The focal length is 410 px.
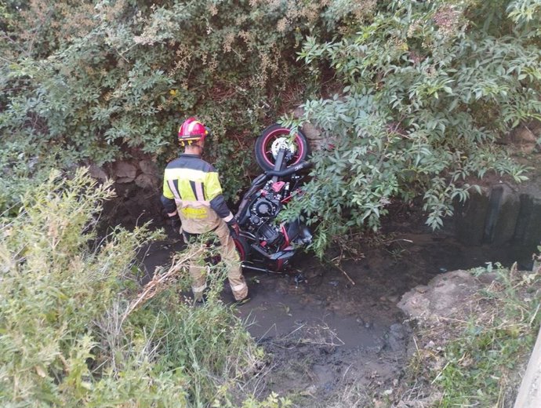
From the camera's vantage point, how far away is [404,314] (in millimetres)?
4270

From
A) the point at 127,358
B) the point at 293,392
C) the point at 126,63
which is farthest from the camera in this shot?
the point at 126,63

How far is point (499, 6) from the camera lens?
3199mm

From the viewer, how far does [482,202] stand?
211 inches

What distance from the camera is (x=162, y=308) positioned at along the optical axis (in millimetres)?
3082

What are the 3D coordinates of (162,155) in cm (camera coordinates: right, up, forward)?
(-141, 63, 530)

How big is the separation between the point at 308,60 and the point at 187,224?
2.18 metres

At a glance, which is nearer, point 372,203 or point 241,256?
point 372,203

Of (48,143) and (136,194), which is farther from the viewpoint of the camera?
(136,194)

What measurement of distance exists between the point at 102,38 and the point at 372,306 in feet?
14.2

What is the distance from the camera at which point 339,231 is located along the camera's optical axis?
464 centimetres

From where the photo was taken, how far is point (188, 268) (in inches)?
139

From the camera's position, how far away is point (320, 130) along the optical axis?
5.04m

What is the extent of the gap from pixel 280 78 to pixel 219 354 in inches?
137

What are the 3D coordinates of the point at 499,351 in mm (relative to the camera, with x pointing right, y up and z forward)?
(1683, -1083, 2996)

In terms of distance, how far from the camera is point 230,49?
15.8 ft

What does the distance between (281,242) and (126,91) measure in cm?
255

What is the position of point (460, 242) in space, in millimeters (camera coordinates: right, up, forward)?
(2540, -518, 5434)

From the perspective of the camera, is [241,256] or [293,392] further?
[241,256]

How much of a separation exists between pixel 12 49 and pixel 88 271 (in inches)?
156

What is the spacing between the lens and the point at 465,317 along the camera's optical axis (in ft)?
11.8

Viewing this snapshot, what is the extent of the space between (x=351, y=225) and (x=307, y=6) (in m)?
2.45

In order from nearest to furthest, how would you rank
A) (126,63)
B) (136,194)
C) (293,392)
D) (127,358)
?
(127,358) → (293,392) → (126,63) → (136,194)
